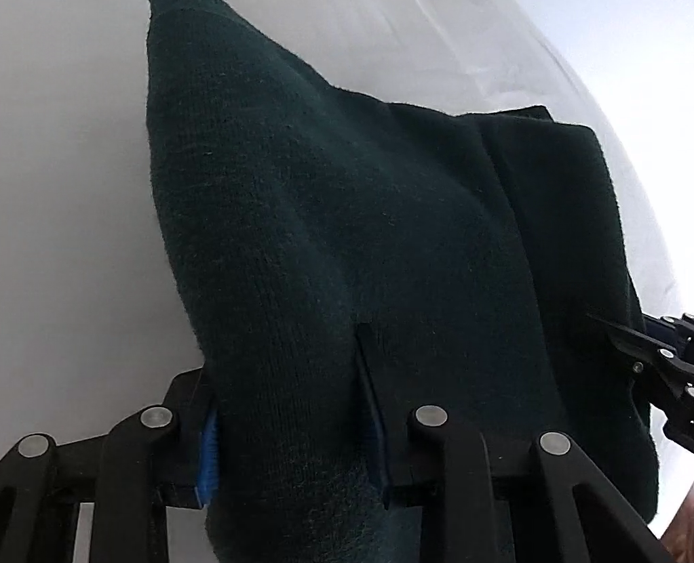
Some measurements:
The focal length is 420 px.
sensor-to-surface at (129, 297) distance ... 0.25 m
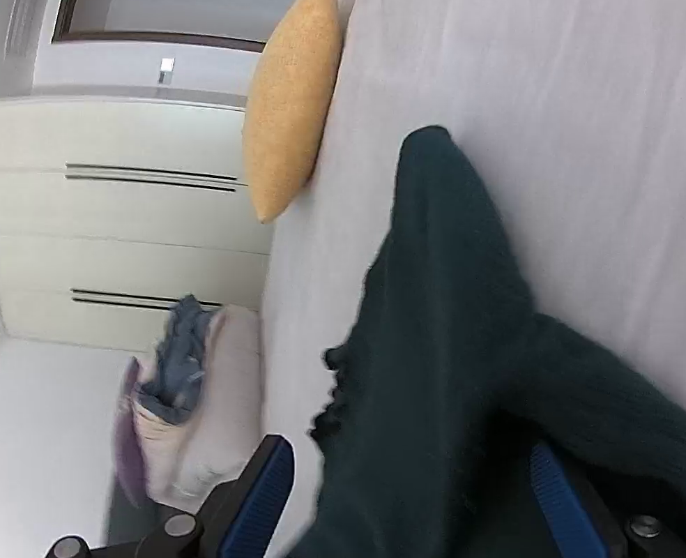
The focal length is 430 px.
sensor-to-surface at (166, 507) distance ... 1.45 m
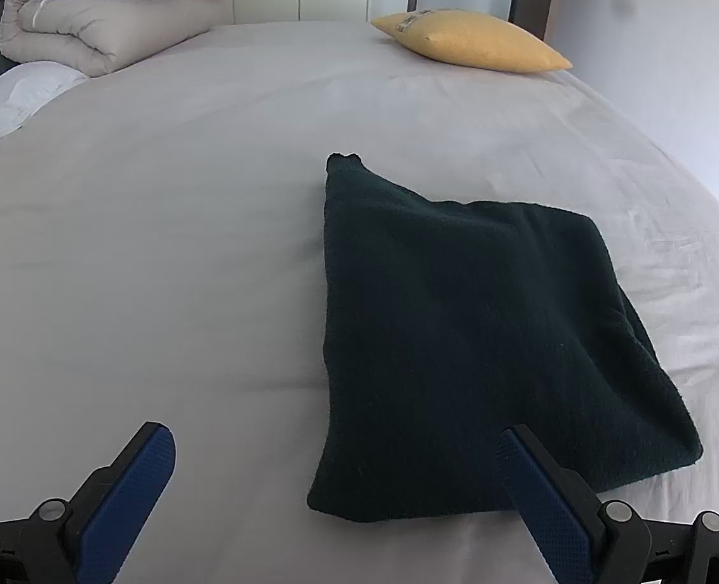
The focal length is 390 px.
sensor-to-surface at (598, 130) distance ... 0.73 m
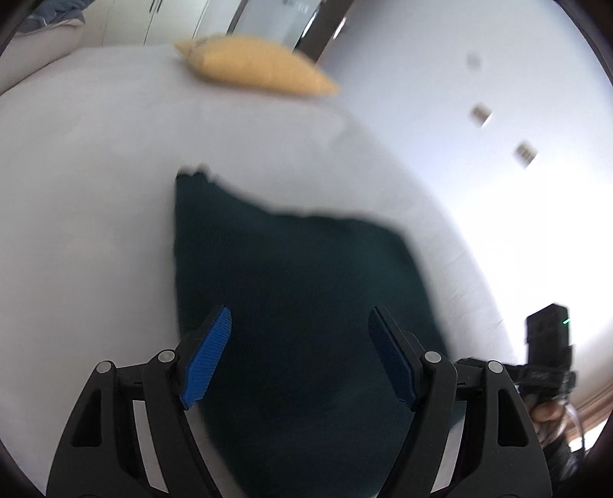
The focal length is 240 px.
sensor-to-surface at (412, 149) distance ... 1.55 m
